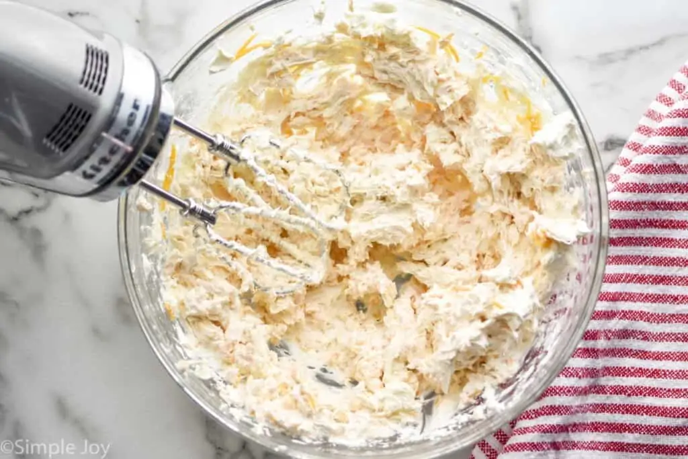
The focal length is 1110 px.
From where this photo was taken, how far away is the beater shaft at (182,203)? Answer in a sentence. The beater shaft at (182,203) sits about 49.7 centimeters away.
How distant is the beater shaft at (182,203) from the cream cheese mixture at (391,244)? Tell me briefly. Approximately 12.6 centimeters.
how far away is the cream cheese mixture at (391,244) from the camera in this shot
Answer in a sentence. That's 57.6 centimeters.
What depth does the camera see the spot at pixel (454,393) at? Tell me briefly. Depth: 55.7 centimeters.
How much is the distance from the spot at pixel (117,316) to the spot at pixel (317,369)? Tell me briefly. Roughly 10.9 centimeters in a straight line.
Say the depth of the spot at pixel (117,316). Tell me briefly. About 58.6 centimeters from the camera.
